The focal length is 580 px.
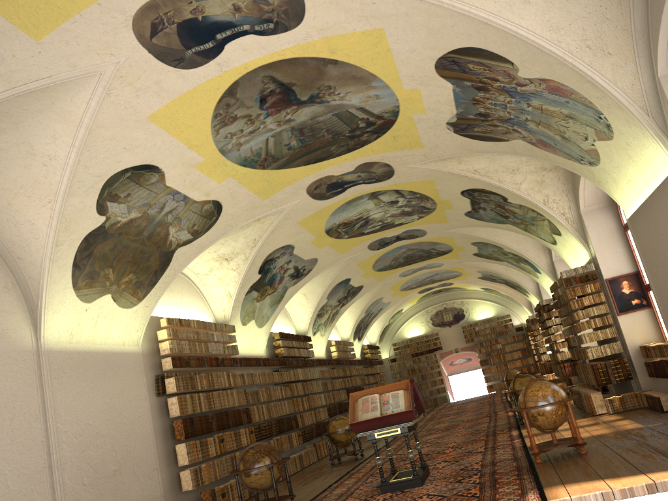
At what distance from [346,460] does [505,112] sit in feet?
39.7

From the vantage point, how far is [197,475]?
13562mm

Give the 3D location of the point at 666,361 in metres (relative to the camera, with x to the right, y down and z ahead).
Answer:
(7.58, 2.27, 13.20)

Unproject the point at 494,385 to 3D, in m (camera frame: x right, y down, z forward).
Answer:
(10.70, 8.23, 38.65)

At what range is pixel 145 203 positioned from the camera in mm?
11824

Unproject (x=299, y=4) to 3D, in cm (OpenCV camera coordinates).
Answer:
(-49, -370, 833)

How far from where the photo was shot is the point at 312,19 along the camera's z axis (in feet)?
28.5

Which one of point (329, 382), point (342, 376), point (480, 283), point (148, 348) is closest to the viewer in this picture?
point (148, 348)

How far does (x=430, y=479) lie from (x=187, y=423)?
5.91m

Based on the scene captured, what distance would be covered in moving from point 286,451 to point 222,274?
739 centimetres

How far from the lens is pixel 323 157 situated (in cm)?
1387

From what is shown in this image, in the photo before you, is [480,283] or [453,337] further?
[453,337]

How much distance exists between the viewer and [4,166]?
30.9 ft

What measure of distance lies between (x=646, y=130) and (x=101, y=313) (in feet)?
35.3

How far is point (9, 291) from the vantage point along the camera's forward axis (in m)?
10.5

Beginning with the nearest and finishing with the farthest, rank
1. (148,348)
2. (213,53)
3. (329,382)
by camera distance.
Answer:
(213,53)
(148,348)
(329,382)

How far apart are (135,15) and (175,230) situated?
616 centimetres

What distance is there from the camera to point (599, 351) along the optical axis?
15.0 meters

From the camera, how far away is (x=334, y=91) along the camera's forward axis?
10.9 m

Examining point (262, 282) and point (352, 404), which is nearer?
point (352, 404)

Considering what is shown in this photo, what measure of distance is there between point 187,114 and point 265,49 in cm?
197

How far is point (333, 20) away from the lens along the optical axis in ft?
28.7

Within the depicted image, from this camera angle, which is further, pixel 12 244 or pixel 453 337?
pixel 453 337
